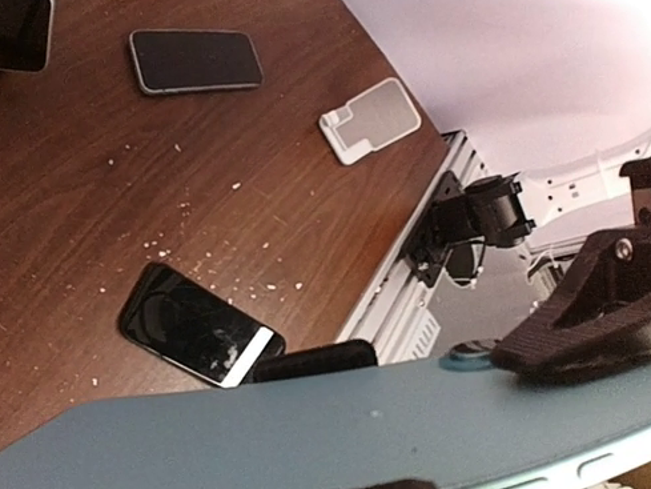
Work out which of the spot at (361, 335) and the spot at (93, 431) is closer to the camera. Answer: spot at (93, 431)
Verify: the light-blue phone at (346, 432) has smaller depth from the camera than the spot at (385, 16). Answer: yes
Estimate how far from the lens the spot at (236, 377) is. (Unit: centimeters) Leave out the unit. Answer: 37.3
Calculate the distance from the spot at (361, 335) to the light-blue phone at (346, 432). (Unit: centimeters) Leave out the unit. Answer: 42.1
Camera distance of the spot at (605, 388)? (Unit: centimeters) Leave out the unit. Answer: 7.0
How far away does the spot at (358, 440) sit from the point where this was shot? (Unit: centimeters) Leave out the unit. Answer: 7.1
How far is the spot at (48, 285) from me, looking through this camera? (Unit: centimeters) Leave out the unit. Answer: 29.5
